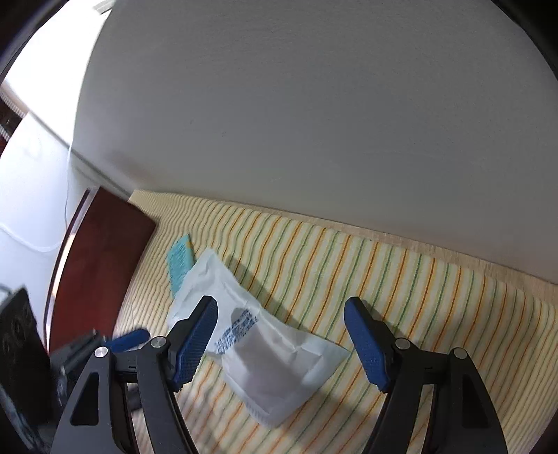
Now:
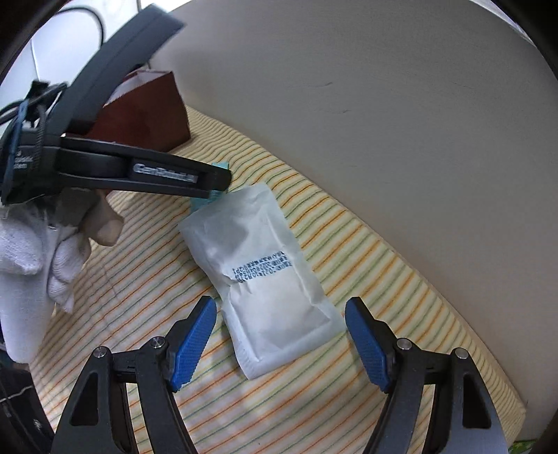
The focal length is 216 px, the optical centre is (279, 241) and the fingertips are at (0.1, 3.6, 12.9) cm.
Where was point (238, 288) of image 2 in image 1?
[225, 359]
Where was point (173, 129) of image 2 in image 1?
[135, 228]
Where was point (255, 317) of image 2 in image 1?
[247, 380]
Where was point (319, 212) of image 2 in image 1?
[275, 242]
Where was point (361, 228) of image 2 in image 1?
[324, 235]
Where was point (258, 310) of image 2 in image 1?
[247, 374]
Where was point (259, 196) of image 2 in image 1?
[208, 265]
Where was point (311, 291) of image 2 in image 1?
[290, 336]
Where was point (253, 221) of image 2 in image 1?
[214, 291]
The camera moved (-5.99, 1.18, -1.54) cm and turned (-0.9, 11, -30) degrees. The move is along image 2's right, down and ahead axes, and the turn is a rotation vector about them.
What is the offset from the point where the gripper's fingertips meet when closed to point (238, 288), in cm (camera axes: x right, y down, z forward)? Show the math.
Match in image 1: (225, 359)
Lens distortion: too large to triangulate
Estimated depth ≈ 11.7 cm
Right of the camera = (x - centre x) * depth / focal length = (238 - 279) * 11.7 / 216 = -2.2 cm
Down from the camera = (y - centre y) * depth / focal length = (288 - 241) * 11.7 / 216 = 2.5 cm
From the fingertips = (right, down, depth) - fingertips = (-2.2, 2.5, 11.7) - (0.1, 3.6, 12.9) = (-2.3, -1.1, -1.2) cm
Between the fingers? maybe
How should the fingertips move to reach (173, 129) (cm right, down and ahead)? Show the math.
Match in image 1: (135, 228)
Lens distortion: large, but it has little effect on this depth
With the camera's turn undone = (135, 228) rotated by (0.9, -11, 30) degrees = (100, 129)
Shift in x = 100 - 173 = -73 px
Pixels from centre = 100 - 279 = -179 px
Depth = (focal length * move right - pixels from centre * move ahead) / shift = (216 * (-5.99) - (-179) * (-1.54)) / (-73) = (-1293.84 - 275.66) / (-73) = -1569.5 / (-73) = 21.5 cm
Right of the camera ≈ -12.9 cm
Down from the camera ≈ -13.7 cm
From the fingertips = (right, down, depth) - fingertips = (-12.9, -13.7, 21.5) - (0.1, 3.6, 12.9) = (-13.0, -17.3, 8.6) cm
Between the fingers? no
